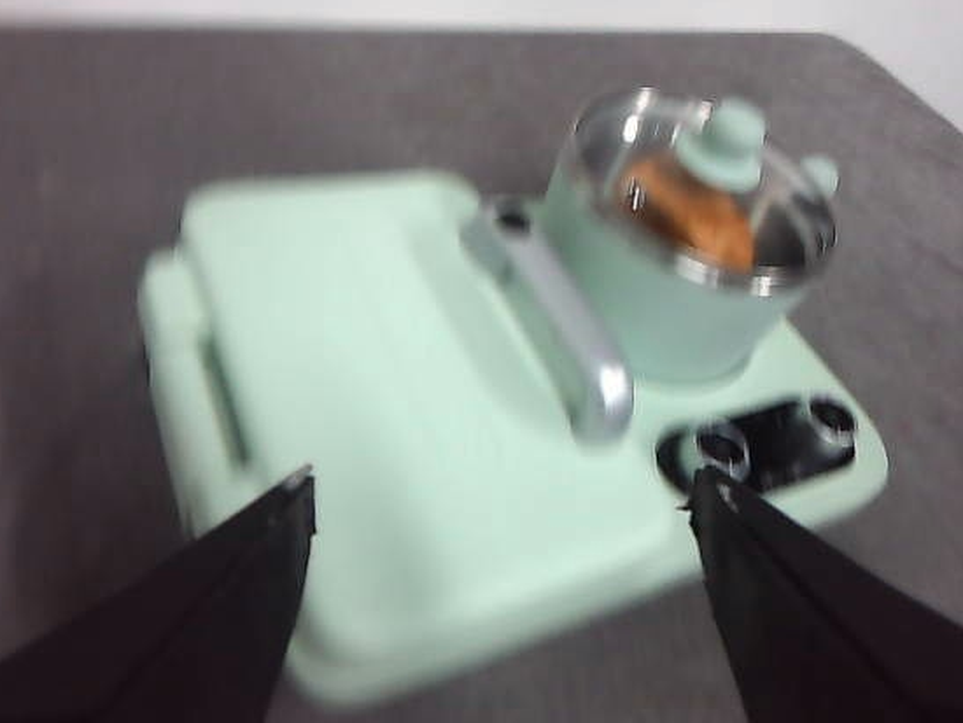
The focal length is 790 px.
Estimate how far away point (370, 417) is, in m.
0.340
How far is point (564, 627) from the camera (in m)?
0.392
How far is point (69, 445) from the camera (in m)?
0.386
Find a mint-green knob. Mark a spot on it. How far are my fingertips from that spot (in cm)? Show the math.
Where the fingertips would meet: pixel (511, 494), depth ≈ 12.3 cm
Mint-green knob: pixel (720, 153), depth ≈ 41.4 cm
Forward = object depth − fingertip depth = 41.4 − 12.3 = 29.1 cm
Right of the fingertips ≈ 11.1 cm
Down from the fingertips ≈ -10.8 cm
Total distance = √(forward² + right² + down²) = √(29.1² + 11.1² + (-10.8)²) = 33.0 cm
